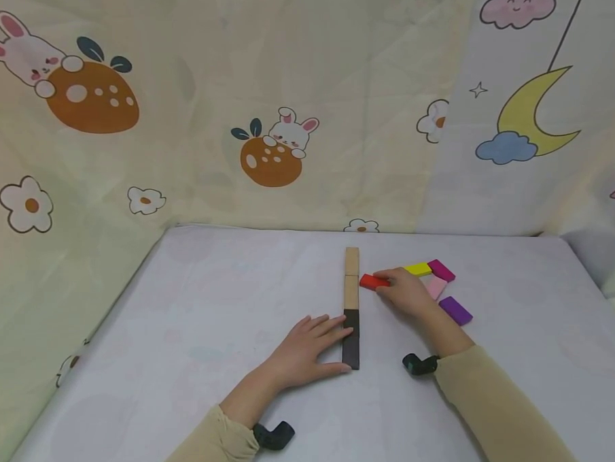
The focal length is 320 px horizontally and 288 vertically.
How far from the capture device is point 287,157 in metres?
0.631

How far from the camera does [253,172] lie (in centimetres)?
68.8

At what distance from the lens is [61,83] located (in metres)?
0.512

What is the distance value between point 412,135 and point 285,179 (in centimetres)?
27.4

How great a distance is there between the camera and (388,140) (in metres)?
0.596

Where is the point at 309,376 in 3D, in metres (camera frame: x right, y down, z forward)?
(0.004, 0.259, 0.510)

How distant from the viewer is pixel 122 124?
1.925 feet

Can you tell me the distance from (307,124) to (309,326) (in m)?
0.405

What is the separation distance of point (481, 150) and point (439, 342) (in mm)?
407

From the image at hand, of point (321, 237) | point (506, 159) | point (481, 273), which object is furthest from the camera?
point (321, 237)

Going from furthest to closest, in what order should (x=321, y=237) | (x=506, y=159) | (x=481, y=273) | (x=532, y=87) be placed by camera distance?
1. (x=321, y=237)
2. (x=481, y=273)
3. (x=506, y=159)
4. (x=532, y=87)

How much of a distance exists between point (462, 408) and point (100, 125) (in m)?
0.765

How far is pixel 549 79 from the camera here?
1.588 feet

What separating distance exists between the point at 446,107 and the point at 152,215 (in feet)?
2.266

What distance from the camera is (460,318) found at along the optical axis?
1.899 ft

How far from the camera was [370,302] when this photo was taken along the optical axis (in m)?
0.629

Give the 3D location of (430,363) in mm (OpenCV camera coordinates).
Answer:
(196, 233, 494)

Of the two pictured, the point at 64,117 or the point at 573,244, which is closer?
the point at 64,117

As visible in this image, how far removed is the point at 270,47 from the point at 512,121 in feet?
1.429

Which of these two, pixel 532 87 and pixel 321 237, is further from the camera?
pixel 321 237

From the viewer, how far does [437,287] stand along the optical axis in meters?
0.635

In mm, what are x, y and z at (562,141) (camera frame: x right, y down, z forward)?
(480, -188, 567)

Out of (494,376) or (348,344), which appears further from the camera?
(348,344)
